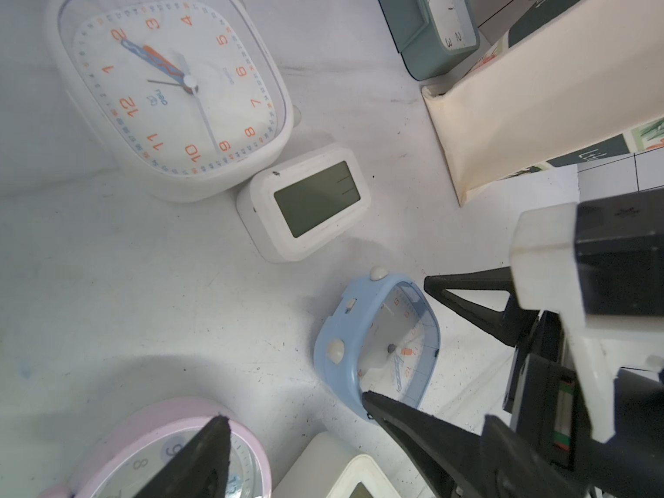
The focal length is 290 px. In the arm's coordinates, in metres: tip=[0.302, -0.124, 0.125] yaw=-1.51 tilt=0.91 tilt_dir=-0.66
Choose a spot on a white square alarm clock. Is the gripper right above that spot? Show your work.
White square alarm clock: pixel (303, 200)
Where the gripper would land: (234, 376)
Gap right in the picture ≈ 0.027 m
Gap up in the picture ≈ 0.102 m
Picture right, in the arm's axes = (cos(yaw), sin(yaw)) = (cos(-1.51), sin(-1.51)) = (0.061, -0.998)
Picture up, in the arm's axes = (-sin(yaw), cos(yaw)) = (0.998, 0.061)
Move = gap right × picture right + gap up × picture up = 0.027 × (0.061, -0.998) + 0.102 × (0.998, 0.061) = (0.103, -0.021) m
Target = tip + move = (0.302, -0.124) + (0.103, -0.021) = (0.405, -0.145) m
Length of the move = √(0.103² + (-0.021)²) = 0.105 m
Lined up (within 0.02 m)? 0.105 ≥ 0.02, so no
